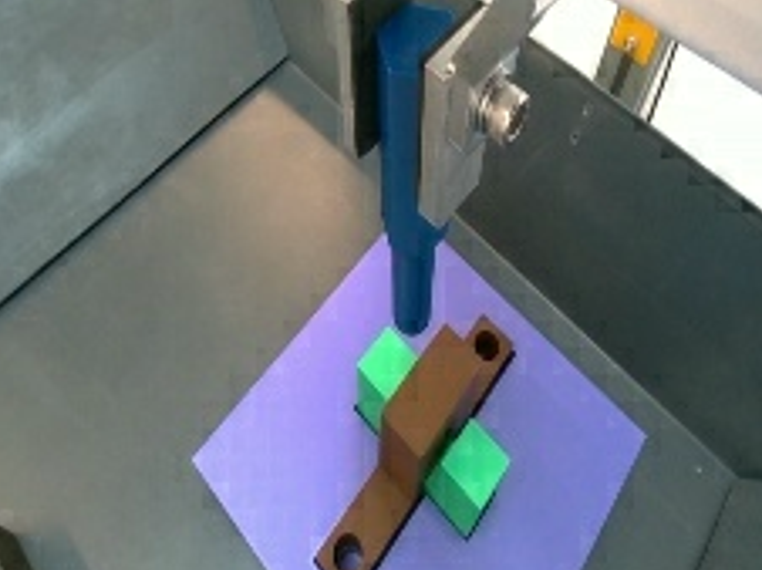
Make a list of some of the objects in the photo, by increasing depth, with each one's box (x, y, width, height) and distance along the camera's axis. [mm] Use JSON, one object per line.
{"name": "green block", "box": [425, 418, 84, 118], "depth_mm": 312}
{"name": "green block", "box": [357, 327, 61, 105], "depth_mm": 338}

